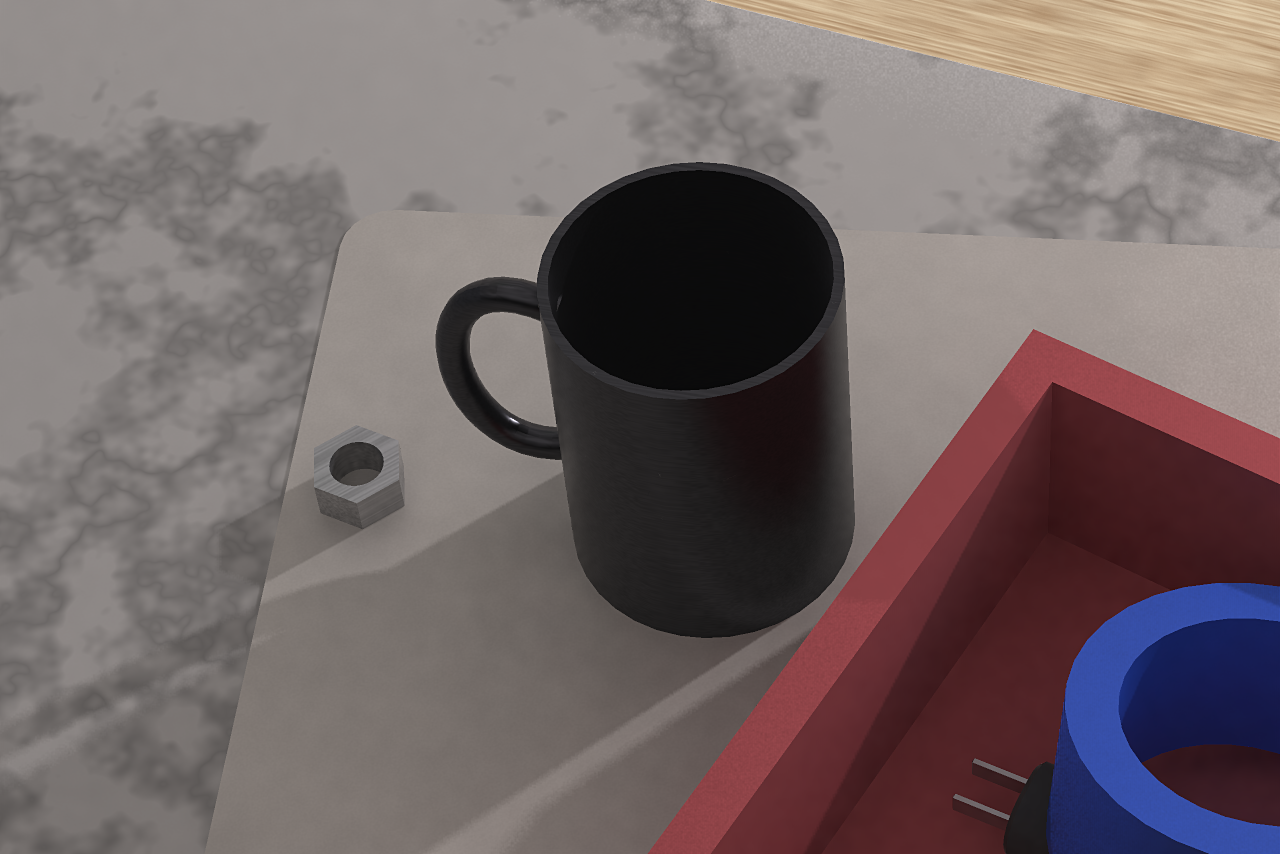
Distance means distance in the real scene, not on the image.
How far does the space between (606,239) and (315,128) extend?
19.8cm

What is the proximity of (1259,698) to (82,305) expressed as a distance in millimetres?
400

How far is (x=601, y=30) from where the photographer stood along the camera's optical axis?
119.1 centimetres

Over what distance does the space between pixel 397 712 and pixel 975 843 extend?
17.2 centimetres

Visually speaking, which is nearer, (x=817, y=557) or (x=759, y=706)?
(x=759, y=706)

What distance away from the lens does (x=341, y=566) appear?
3.486 feet

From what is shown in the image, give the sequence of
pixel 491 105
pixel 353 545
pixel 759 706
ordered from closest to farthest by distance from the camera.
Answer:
pixel 759 706 → pixel 353 545 → pixel 491 105

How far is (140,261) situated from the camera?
1.14m

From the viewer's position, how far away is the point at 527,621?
1046 mm

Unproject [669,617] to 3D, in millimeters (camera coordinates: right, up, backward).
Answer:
(9, -55, -1033)

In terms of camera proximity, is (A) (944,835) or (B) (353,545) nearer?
(A) (944,835)

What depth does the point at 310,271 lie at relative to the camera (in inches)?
44.70

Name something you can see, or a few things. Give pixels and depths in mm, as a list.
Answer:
- nut (349, 459): 1079 mm

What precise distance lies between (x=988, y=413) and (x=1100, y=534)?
6.9cm

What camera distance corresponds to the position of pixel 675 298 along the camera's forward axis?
104.0 centimetres

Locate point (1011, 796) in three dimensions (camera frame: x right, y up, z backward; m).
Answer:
(0.104, -0.103, -0.994)

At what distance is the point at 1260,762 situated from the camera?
0.99 m

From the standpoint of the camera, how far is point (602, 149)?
115.8 cm
